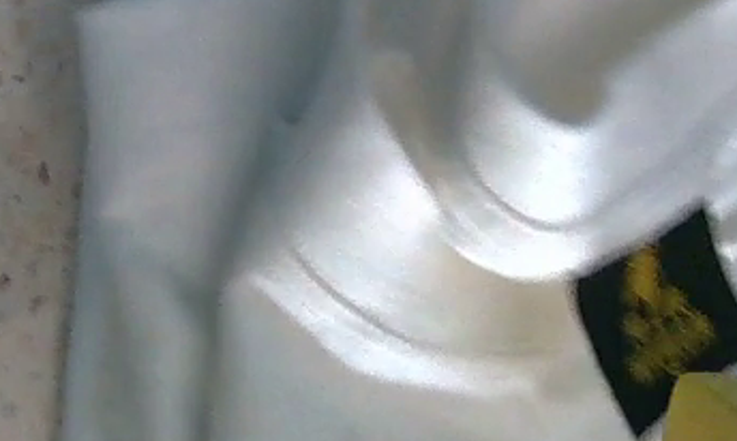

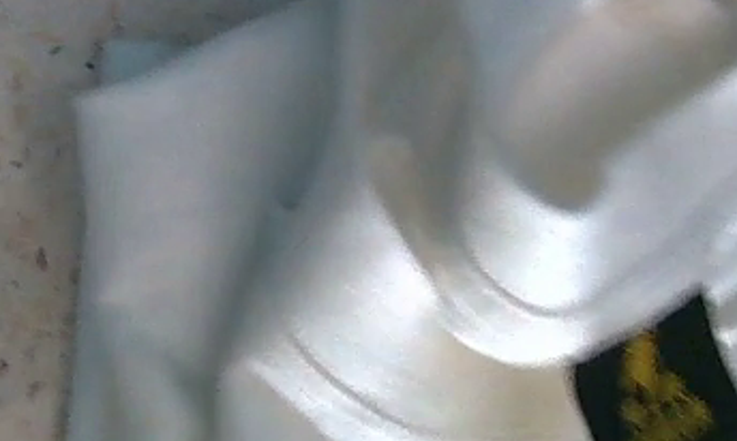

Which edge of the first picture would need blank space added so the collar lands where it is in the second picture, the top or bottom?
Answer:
top
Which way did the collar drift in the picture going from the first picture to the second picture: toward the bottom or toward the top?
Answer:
toward the bottom
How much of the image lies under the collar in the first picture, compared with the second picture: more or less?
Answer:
more
